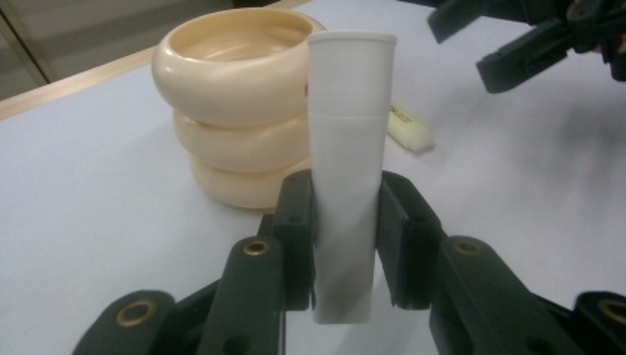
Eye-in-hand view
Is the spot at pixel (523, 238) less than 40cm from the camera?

yes

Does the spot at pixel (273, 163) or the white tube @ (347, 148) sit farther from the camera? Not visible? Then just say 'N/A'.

the spot at pixel (273, 163)

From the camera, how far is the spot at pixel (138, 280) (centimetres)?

I'd say 17.8cm.

